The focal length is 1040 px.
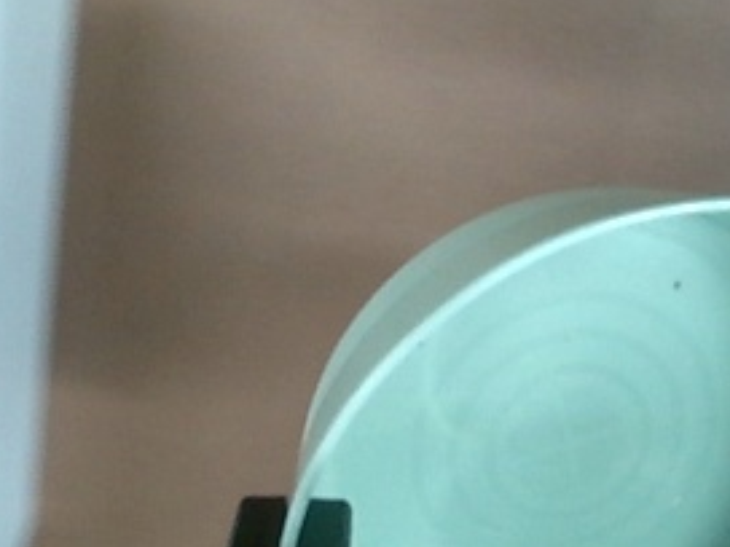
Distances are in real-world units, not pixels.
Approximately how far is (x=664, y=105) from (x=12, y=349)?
0.658 ft

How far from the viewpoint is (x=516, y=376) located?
194 mm

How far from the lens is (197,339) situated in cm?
33.5

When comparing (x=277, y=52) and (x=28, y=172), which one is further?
(x=277, y=52)

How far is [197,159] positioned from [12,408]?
3.54 inches

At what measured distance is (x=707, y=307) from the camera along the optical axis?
0.192 m

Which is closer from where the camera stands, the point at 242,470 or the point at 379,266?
the point at 379,266

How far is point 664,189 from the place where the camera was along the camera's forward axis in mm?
319

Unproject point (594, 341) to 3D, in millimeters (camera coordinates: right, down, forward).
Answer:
(42, 12, 194)

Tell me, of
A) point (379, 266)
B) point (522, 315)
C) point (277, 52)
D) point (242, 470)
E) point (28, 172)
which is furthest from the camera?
point (242, 470)

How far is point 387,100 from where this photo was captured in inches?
12.11

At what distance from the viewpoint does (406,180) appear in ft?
1.039

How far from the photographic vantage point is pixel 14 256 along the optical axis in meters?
0.268

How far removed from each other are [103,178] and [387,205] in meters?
0.087

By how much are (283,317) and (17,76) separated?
127 mm

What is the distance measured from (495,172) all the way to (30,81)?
0.454 ft

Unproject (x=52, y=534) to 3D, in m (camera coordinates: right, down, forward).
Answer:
(-0.107, 0.089, 0.360)

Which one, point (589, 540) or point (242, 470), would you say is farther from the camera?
point (242, 470)

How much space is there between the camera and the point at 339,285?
329 mm

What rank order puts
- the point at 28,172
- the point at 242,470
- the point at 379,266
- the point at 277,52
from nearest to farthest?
the point at 28,172 → the point at 277,52 → the point at 379,266 → the point at 242,470

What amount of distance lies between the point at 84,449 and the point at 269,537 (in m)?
0.216

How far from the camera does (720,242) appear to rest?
7.31 inches

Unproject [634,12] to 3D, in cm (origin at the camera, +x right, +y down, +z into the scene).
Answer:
(7.9, -7.7, 30.0)
